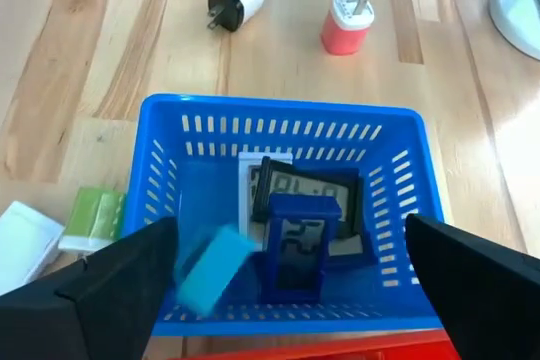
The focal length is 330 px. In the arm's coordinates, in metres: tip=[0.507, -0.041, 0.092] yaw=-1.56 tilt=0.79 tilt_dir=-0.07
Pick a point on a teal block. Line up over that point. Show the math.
Teal block: at (211, 265)
Spot straight below the gripper: (277, 265)
Gap right in the image ≈ -0.032 m
Gap up in the image ≈ -0.004 m
Image right, in the arm's axes = (cos(yaw), sin(yaw)) = (cos(-1.56), sin(-1.56)) = (0.011, -1.000)
Image up, in the arm's axes = (-sin(yaw), cos(yaw)) = (1.000, 0.011)
Move = gap right × image right + gap up × image up = -0.032 × (0.011, -1.000) + (-0.004) × (1.000, 0.011) = (-0.004, 0.032) m
Goal = tip + move = (0.507, -0.041) + (-0.004, 0.032) = (0.503, -0.009) m
Length of the move = √((-0.004)² + 0.032²) = 0.032 m
Lined up already (within 0.02 m)? 0.032 ≥ 0.02, so no
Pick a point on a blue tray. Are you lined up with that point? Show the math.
Blue tray: at (280, 105)
Spot straight below the gripper: (277, 265)
Gap right in the image ≈ -0.001 m
Gap up in the image ≈ 0.079 m
Image right, in the arm's axes = (cos(yaw), sin(yaw)) = (cos(-1.56), sin(-1.56)) = (0.011, -1.000)
Image up, in the arm's axes = (-sin(yaw), cos(yaw)) = (1.000, 0.011)
Move = gap right × image right + gap up × image up = -0.001 × (0.011, -1.000) + 0.079 × (1.000, 0.011) = (0.079, 0.002) m
Goal = tip + move = (0.507, -0.041) + (0.079, 0.002) = (0.586, -0.039) m
Length of the move = √(0.079² + 0.002²) = 0.079 m
Lined up (within 0.02 m)? 0.079 ≥ 0.02, so no
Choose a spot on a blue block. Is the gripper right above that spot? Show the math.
Blue block: at (299, 245)
Spot straight below the gripper: (277, 265)
Gap right in the image ≈ 0.011 m
Gap up in the image ≈ 0.009 m
Image right, in the arm's axes = (cos(yaw), sin(yaw)) = (cos(-1.56), sin(-1.56)) = (0.011, -1.000)
Image up, in the arm's axes = (-sin(yaw), cos(yaw)) = (1.000, 0.011)
Move = gap right × image right + gap up × image up = 0.011 × (0.011, -1.000) + 0.009 × (1.000, 0.011) = (0.009, -0.011) m
Goal = tip + move = (0.507, -0.041) + (0.009, -0.011) = (0.516, -0.052) m
Length of the move = √(0.009² + (-0.011)²) = 0.014 m
Lined up (within 0.02 m)? 0.014 < 0.02, so yes
